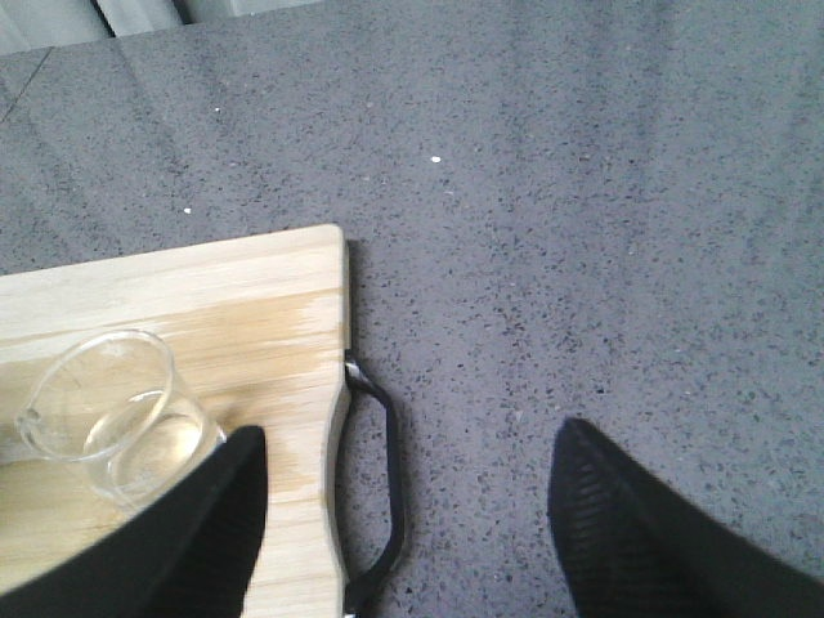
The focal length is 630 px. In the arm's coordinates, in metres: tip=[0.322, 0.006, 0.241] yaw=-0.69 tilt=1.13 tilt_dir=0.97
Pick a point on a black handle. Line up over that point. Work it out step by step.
Black handle: at (395, 478)
Where the gripper would land: below the image
Error right in the image: about -0.029 m
Error up in the image: about 0.056 m
Image right, in the arm's axes = (cos(yaw), sin(yaw)) = (cos(-0.69), sin(-0.69)) = (0.771, -0.637)
Image up, in the arm's axes = (-sin(yaw), cos(yaw)) = (0.637, 0.771)
Move = error right * image right + error up * image up = -0.029 * (0.771, -0.637) + 0.056 * (0.637, 0.771) = (0.013, 0.062) m
Target = tip + move = (0.322, 0.006) + (0.013, 0.062) = (0.335, 0.068) m
Length of the move = sqrt(0.013^2 + 0.062^2) = 0.063 m
Lined up before moving (within 0.02 m)? 0.063 >= 0.02, so no
